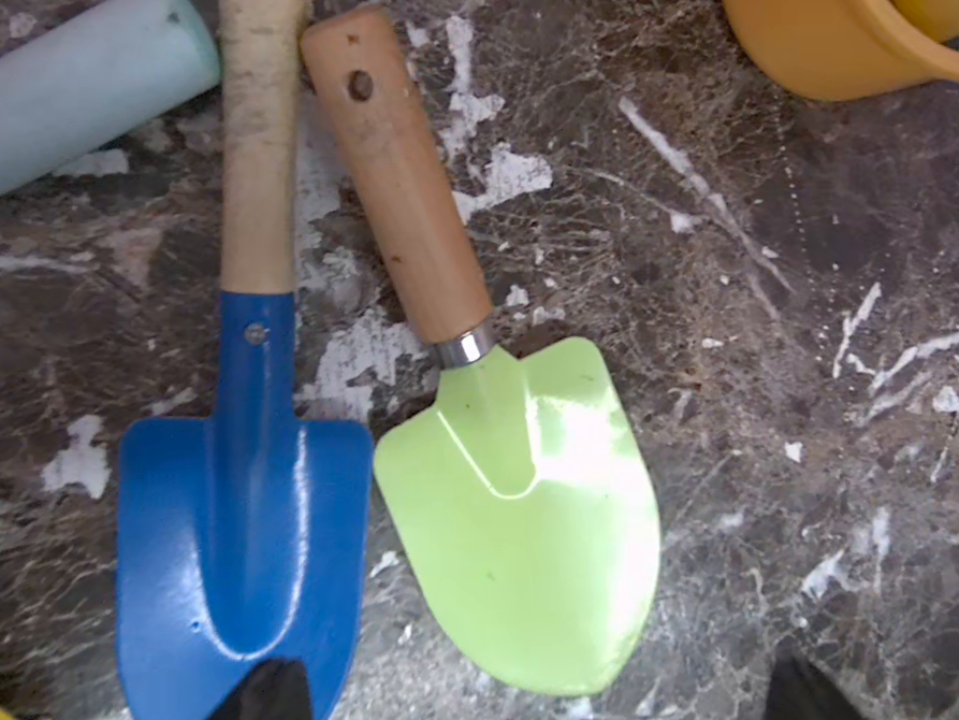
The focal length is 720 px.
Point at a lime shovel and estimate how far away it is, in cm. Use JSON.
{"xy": [519, 495], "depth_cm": 21.2}
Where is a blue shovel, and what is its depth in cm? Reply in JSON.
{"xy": [247, 487], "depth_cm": 18.4}
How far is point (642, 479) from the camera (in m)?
0.217
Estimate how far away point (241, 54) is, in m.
0.171
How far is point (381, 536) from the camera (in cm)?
20.3
